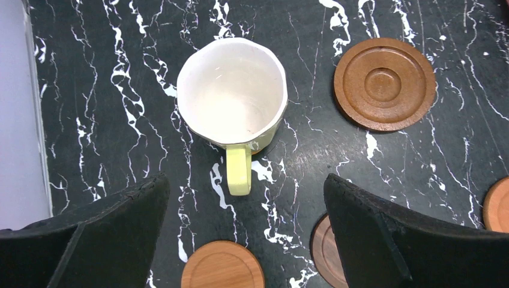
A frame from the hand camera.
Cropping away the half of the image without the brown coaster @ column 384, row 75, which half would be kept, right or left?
Right.
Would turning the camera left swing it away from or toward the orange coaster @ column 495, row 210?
Away from.
